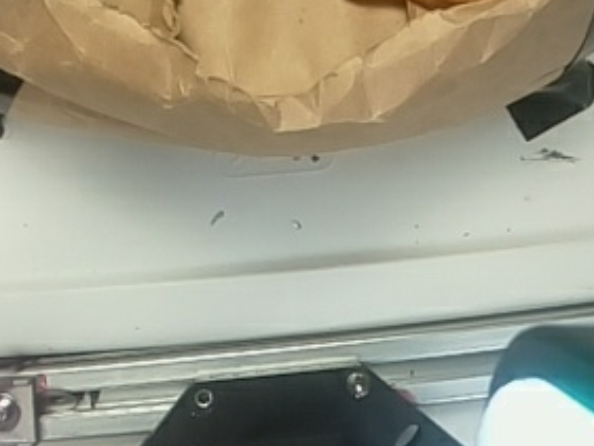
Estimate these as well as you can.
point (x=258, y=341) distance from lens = 295mm
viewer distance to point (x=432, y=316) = 301mm
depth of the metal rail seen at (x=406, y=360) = 298mm
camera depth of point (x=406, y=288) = 299mm
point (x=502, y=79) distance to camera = 190mm
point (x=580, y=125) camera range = 305mm
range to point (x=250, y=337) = 294mm
